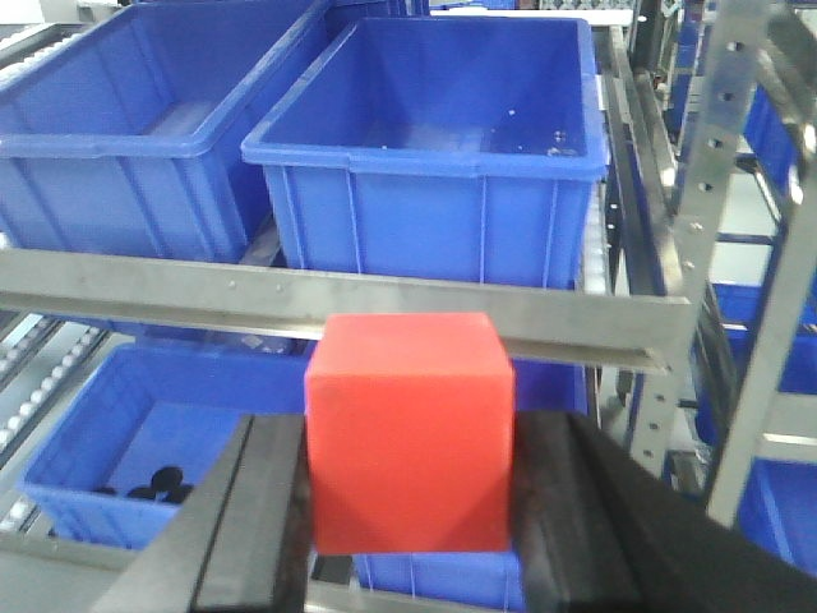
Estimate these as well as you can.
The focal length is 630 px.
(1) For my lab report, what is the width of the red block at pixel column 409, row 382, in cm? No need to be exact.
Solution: About 3 centimetres.
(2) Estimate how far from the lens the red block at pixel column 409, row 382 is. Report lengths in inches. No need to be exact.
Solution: About 4 inches.
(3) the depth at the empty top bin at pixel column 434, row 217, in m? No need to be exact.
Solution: About 0.66 metres.
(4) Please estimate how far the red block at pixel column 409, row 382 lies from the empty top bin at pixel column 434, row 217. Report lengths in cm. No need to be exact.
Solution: About 57 centimetres.
